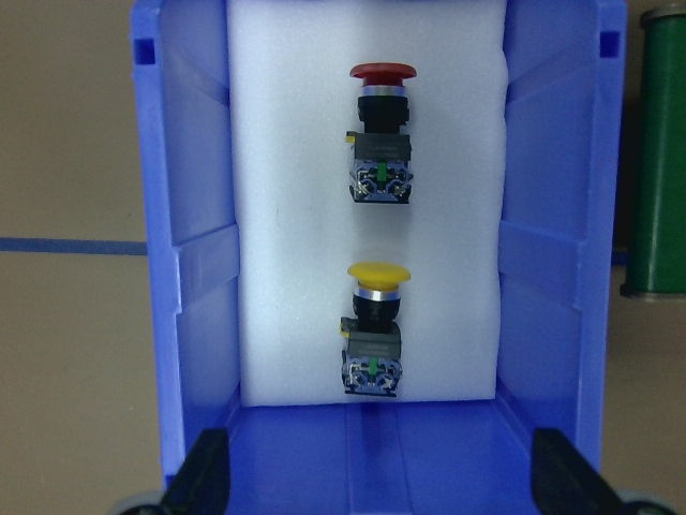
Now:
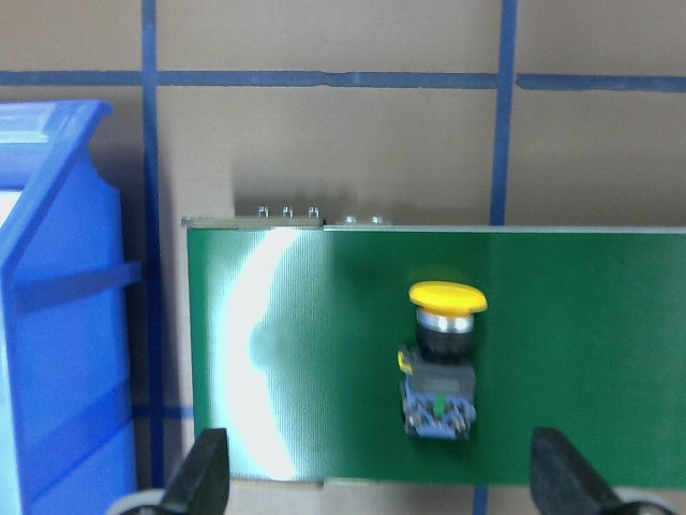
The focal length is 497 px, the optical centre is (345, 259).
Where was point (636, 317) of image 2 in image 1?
out of view
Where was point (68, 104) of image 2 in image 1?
out of view
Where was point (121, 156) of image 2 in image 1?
out of view
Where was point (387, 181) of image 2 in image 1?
out of view
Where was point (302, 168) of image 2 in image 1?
out of view
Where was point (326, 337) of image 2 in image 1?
out of view
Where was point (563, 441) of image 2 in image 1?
on the gripper
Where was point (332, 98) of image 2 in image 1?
out of view
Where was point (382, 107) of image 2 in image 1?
out of view
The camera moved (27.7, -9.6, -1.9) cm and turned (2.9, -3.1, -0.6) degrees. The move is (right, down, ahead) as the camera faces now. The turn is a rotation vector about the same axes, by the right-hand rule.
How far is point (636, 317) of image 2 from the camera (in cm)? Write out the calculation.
Match in image 1: out of view, so can't triangulate
Depth by eye ≈ 27.2 cm
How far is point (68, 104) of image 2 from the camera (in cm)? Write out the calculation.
Match in image 1: out of view, so can't triangulate
Depth by eye ≈ 29.6 cm
